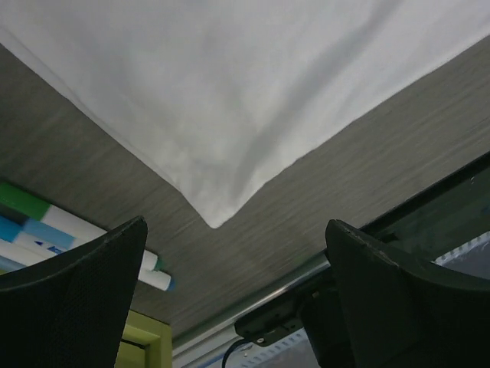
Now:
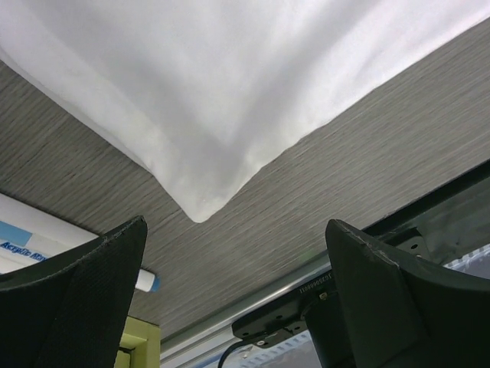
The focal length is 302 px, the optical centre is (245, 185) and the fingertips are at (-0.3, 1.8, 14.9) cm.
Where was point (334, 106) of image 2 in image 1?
[321, 135]
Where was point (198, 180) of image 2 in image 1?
[214, 193]
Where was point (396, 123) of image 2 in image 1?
[372, 147]
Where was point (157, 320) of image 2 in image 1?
[168, 319]
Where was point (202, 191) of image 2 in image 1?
[217, 202]
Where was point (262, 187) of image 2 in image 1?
[264, 199]
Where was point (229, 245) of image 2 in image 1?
[235, 249]
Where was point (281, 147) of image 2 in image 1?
[280, 167]
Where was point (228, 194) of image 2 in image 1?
[238, 204]
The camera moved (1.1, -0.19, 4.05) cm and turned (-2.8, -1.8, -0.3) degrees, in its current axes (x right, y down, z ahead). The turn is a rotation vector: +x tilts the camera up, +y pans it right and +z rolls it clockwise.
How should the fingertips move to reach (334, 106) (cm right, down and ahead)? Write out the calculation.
Same point in image 1: (321, 135)
Lens distortion: small
Without the rotation = (321, 135) rotated by (2.8, 1.8, 0.3) degrees = (332, 120)
Parallax in y = 120 - 106 = 14 px
Pixels from centre = 120 - 185 = -65 px
Depth = (focal length * move down - pixels from centre * move ahead) / parallax = (302 * (-0.19) - (-65) * 4.05) / 14 = (-57.38 - (-263.25)) / 14 = 205.87 / 14 = 14.7 cm
Right of the camera = (x - centre x) * depth / focal length = (334 - 245) * 14.7 / 302 = 4.3 cm
Down from the camera = (y - centre y) * depth / focal length = (106 - 185) * 14.7 / 302 = -3.8 cm
Offset = (right, down, depth) - fingertips = (4.3, -3.8, 14.7) - (-0.3, 1.8, 14.9) = (4.6, -5.6, -0.2) cm
Is that point where the fingertips would close? no
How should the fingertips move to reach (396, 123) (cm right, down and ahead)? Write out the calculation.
Same point in image 1: (372, 147)
Lens distortion: small, but the shift is too small to rely on once the turn is undone
Depth by eye: about 18.2 cm
Right of the camera = (x - centre x) * depth / focal length = (396 - 245) * 18.2 / 302 = 9.1 cm
Down from the camera = (y - centre y) * depth / focal length = (123 - 185) * 18.2 / 302 = -3.7 cm
Offset = (right, down, depth) - fingertips = (9.1, -3.7, 18.2) - (-0.3, 1.8, 14.9) = (9.4, -5.5, 3.3) cm
Is that point where the fingertips would close? no
